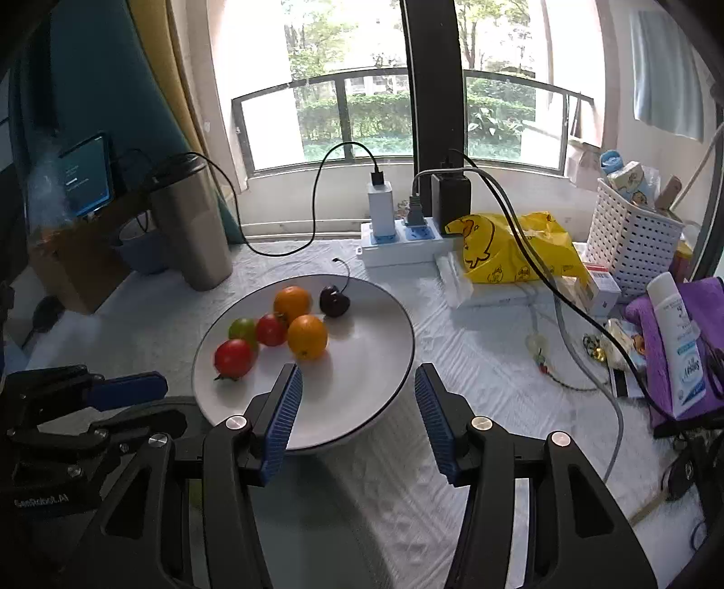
<question>Does the point at (x=534, y=178) lie farther from the camera than the point at (x=466, y=360)?</question>
<answer>yes</answer>
<question>Has the point at (x=219, y=277) got more than 20 centimetres of space between it and the camera?</question>
<answer>yes</answer>
<question>I want to know how far the point at (x=385, y=126) is from the camera. (Unit: centimeters) Roughly is fine.</question>
<answer>154 centimetres</answer>
